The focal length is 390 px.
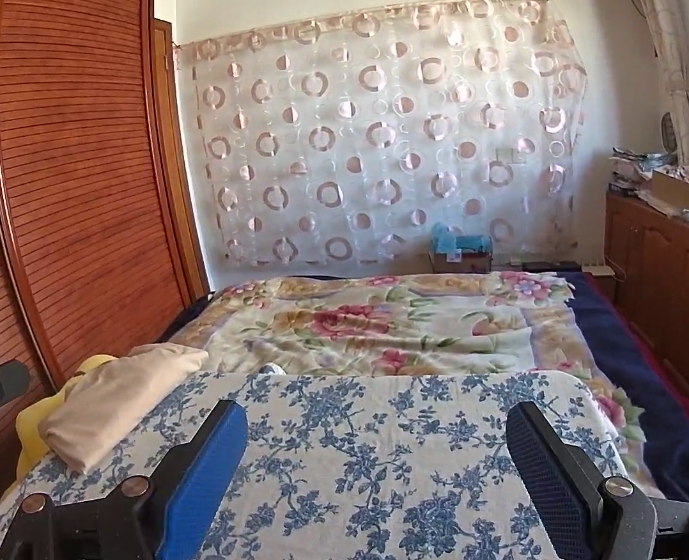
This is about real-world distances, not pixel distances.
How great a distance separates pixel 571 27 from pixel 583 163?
0.798 m

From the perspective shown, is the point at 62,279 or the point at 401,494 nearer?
the point at 401,494

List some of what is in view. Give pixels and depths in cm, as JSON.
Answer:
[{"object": "folded beige garment", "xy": [125, 402], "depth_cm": 41.9}, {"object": "wardrobe", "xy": [60, 174], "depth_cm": 81.7}, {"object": "blue-flowered board", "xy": [381, 504], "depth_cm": 26.0}]

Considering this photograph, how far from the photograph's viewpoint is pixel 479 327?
1.062 meters

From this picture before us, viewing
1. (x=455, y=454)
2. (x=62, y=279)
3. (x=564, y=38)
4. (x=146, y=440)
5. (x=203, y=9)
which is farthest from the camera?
(x=203, y=9)

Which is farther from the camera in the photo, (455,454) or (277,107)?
(277,107)

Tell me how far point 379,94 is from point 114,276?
1547mm

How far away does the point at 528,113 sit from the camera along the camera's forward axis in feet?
5.811

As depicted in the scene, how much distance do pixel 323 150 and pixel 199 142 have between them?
30.00 inches

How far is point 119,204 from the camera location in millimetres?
1069

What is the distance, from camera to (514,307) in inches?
45.08

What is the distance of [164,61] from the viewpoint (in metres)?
1.895

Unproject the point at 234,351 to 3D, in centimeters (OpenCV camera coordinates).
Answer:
(-31.5, 20.2, 108.5)

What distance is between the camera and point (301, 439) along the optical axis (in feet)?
1.131

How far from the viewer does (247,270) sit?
93.28 inches

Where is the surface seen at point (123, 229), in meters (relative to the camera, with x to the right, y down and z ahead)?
(-0.691, -0.164, 1.082)

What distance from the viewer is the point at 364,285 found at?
4.771 feet

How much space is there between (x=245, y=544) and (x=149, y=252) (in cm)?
117.4
